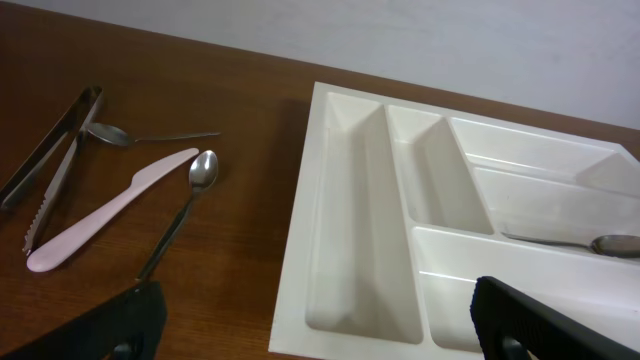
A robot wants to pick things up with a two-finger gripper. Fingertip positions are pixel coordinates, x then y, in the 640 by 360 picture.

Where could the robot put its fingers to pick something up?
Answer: [[177, 176], [229, 174]]

